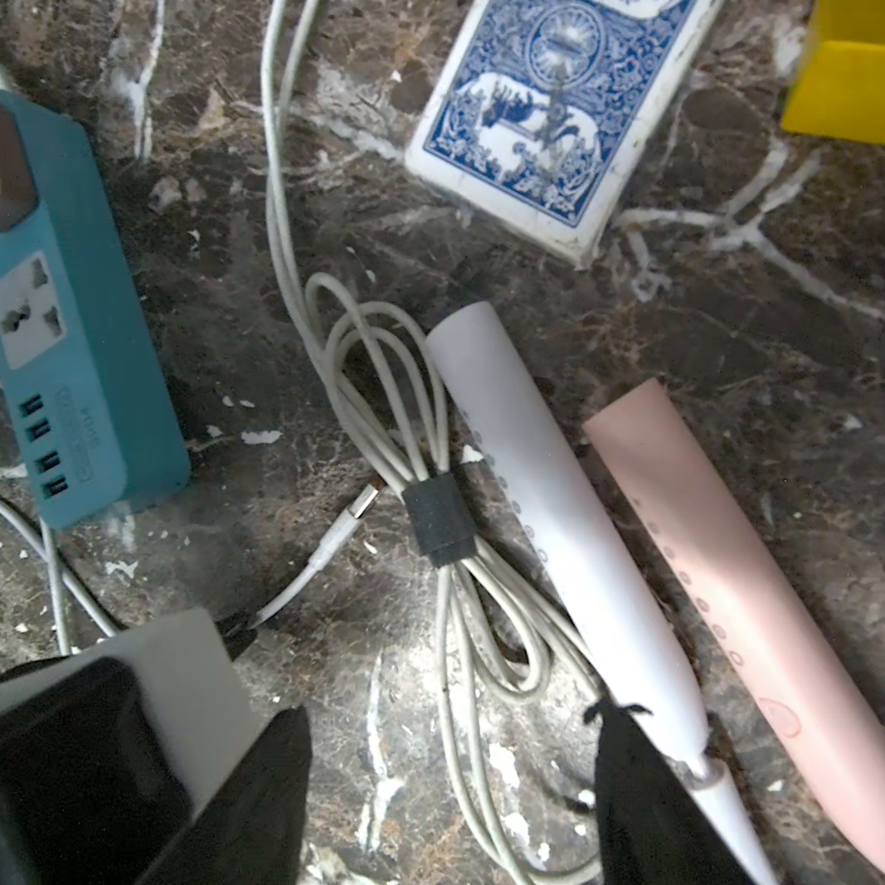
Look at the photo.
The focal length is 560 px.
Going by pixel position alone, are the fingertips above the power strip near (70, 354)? No.
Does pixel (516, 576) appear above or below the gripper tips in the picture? Above.
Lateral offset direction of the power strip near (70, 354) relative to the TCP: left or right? Left.
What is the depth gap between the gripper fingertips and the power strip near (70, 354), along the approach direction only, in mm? About 134 mm.
